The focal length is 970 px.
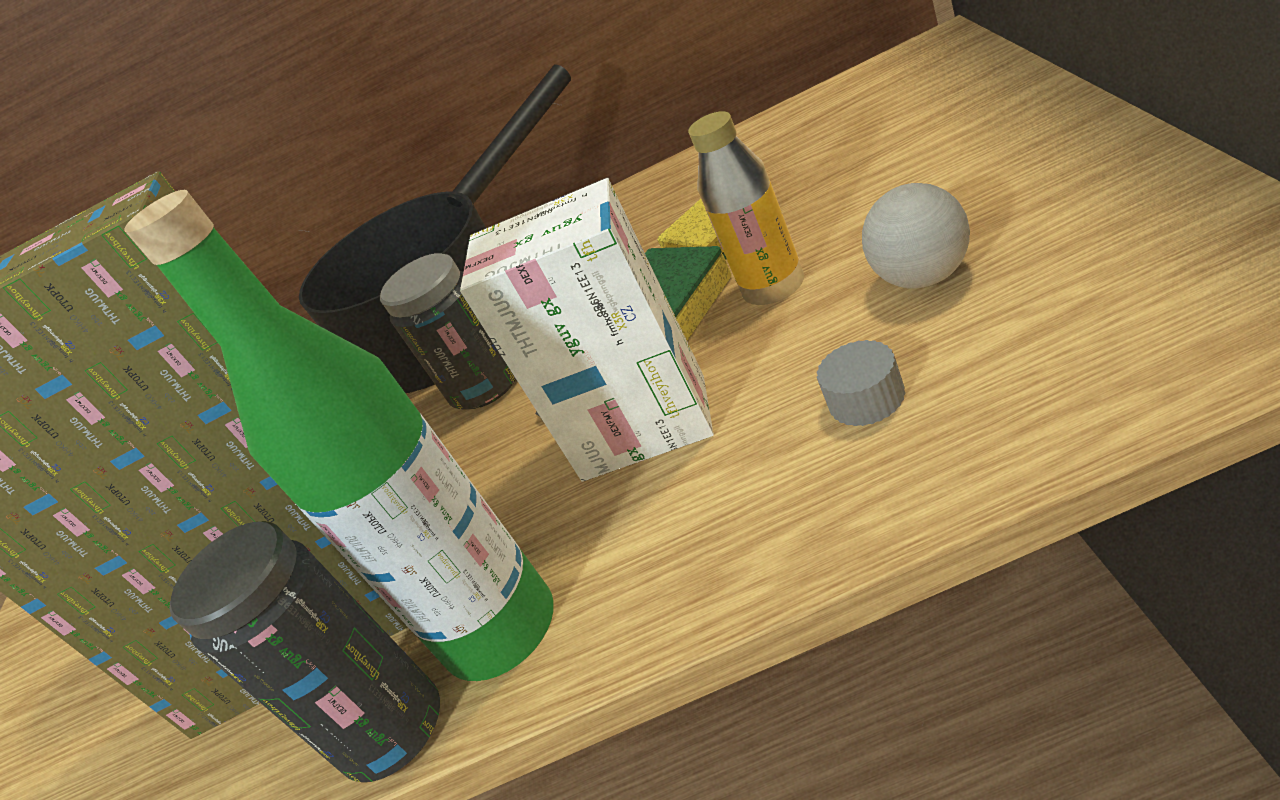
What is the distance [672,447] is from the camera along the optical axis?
634 millimetres

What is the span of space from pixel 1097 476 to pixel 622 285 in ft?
0.889

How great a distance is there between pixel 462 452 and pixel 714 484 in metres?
0.226

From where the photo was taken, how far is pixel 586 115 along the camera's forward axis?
103.9cm

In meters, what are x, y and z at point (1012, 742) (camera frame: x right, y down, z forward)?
(0.454, 0.417, 1.181)

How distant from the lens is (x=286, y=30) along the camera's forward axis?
93.8 centimetres

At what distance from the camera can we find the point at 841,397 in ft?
1.880

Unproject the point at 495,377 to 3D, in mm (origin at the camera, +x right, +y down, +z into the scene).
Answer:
(-112, -17, 753)

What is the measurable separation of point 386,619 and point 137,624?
140 millimetres

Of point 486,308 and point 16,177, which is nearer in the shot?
point 486,308

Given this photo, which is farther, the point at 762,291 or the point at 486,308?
the point at 762,291

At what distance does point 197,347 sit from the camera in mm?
480

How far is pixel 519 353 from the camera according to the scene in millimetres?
582

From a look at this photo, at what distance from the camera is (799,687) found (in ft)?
4.446

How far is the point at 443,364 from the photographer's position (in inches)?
28.92

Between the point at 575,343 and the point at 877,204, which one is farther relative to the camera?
the point at 877,204

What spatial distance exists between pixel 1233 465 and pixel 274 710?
30.22 inches
